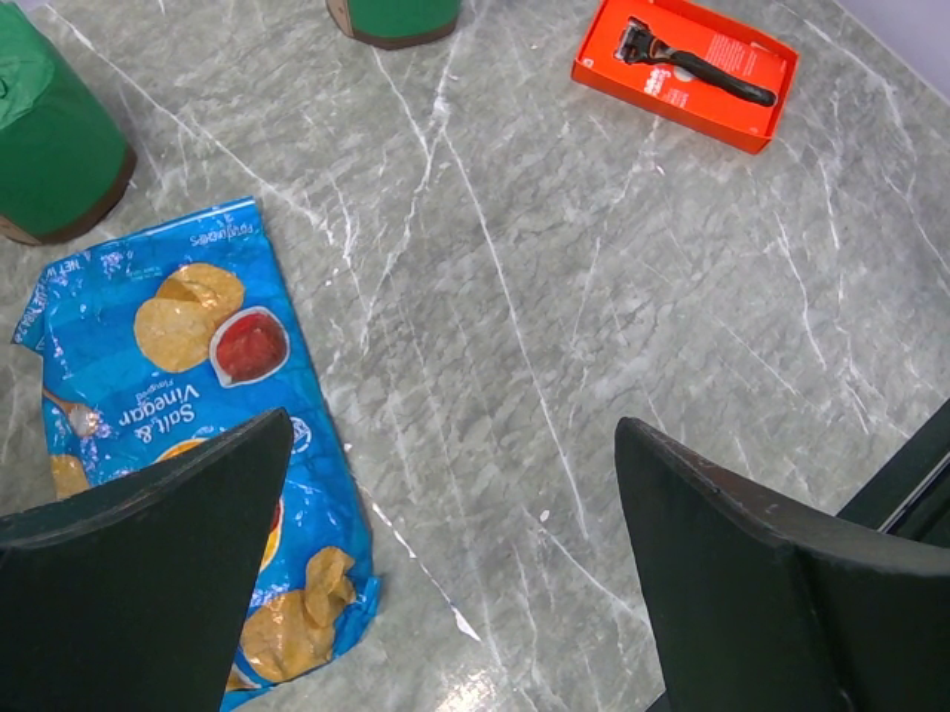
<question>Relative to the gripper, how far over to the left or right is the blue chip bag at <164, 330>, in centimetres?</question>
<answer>Left: 20.5cm</answer>
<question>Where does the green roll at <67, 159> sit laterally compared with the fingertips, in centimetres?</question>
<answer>Left: 25.9cm</answer>
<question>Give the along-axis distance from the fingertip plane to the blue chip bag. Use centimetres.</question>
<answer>17.9cm</answer>
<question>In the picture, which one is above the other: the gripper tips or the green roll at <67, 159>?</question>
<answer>The green roll at <67, 159></answer>
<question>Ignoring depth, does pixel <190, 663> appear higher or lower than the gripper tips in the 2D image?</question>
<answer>Lower</answer>
